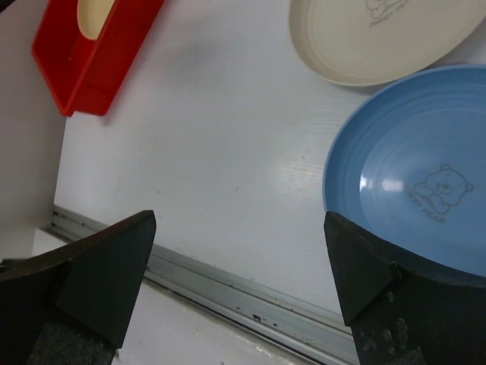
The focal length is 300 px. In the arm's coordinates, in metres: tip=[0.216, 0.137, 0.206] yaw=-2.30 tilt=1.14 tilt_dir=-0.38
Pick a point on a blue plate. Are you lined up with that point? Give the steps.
Blue plate: pixel (405, 169)
Where the gripper would land if it went straight down: (358, 222)
Gap right in the picture: about 0.047 m
Gap up in the picture: about 0.048 m
Picture right, in the arm's axes = (cos(yaw), sin(yaw)) = (cos(-2.30), sin(-2.30)) = (-0.666, -0.746)
Picture up, in the arm's axes = (-sin(yaw), cos(yaw)) = (0.746, -0.666)
Move = gap right * picture right + gap up * picture up = 0.047 * (-0.666, -0.746) + 0.048 * (0.746, -0.666) = (0.005, -0.067) m
New position = tip + move = (0.216, 0.137) + (0.005, -0.067) = (0.221, 0.070) m
Length of the move = sqrt(0.005^2 + (-0.067)^2) = 0.067 m
Lined up (within 0.02 m)? 0.067 >= 0.02, so no
